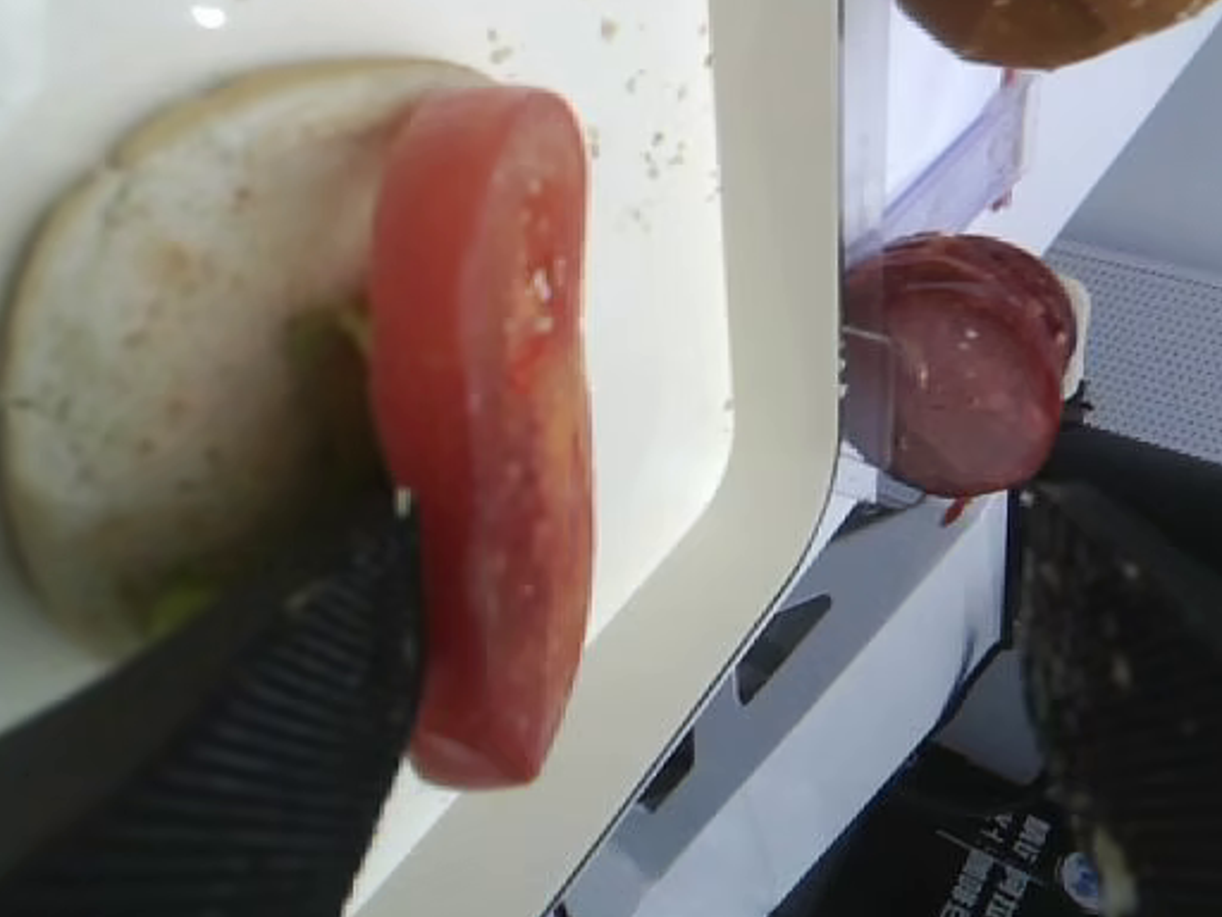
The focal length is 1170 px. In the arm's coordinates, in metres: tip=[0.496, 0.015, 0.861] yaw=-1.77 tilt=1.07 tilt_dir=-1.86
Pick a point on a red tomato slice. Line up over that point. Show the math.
Red tomato slice: pixel (480, 392)
Spot straight below the gripper: (505, 494)
Error right in the picture ~ -0.002 m
Error up in the picture ~ 0.014 m
Picture right, in the arm's axes = (cos(yaw), sin(yaw)) = (cos(-1.77), sin(-1.77)) = (-0.198, -0.980)
Picture up, in the arm's axes = (-sin(yaw), cos(yaw)) = (0.980, -0.198)
Move = error right * picture right + error up * picture up = -0.002 * (-0.198, -0.980) + 0.014 * (0.980, -0.198) = (0.014, -0.001) m
Target = tip + move = (0.496, 0.015) + (0.014, -0.001) = (0.510, 0.014) m
Distance to move = sqrt(0.014**2 + (-0.001)**2) = 0.014 m
Lined up before the move (within 0.02 m)? 0.014 < 0.02, so yes
